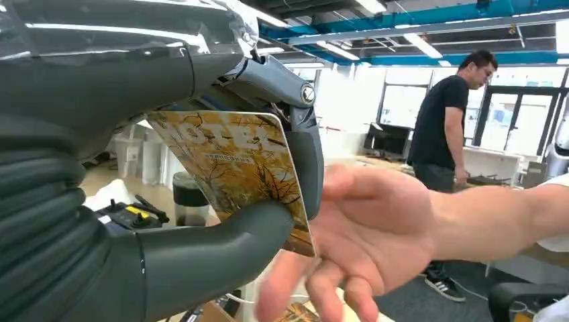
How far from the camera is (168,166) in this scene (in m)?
0.95

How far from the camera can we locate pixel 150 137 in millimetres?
960

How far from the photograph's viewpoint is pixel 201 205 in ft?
2.11

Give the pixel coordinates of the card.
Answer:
(235, 168)
